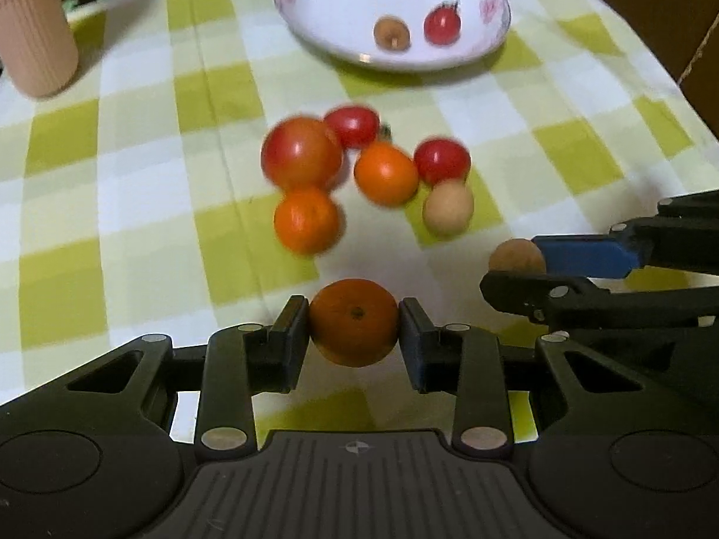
For my lab report, what is the width of the big tomato at 300,155?
Approx. 1.6 in
Straight-line distance, the small orange fruit at 352,314 to the big tomato at 300,155?
Approx. 4.0 in
Which is nearer to us in this shot, the small orange fruit at 352,314 or the big tomato at 300,155?
The small orange fruit
